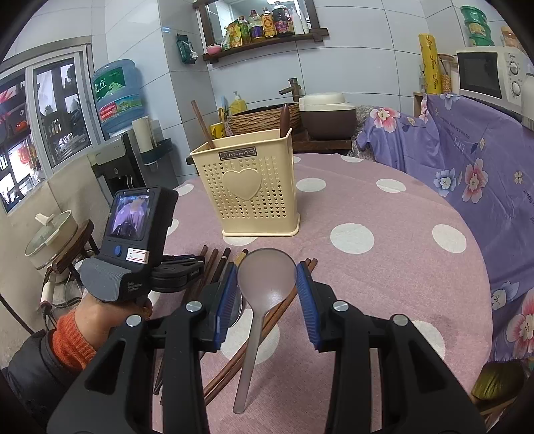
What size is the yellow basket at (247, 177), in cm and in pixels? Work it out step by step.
Actual span ≈ 16.7 cm
Opposite edges: (240, 135), (250, 236)
Span in pixels = √((250 − 240)² + (236 − 135)²) = 101 px
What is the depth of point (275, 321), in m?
0.203
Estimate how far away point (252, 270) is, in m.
0.130
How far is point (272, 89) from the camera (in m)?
1.083
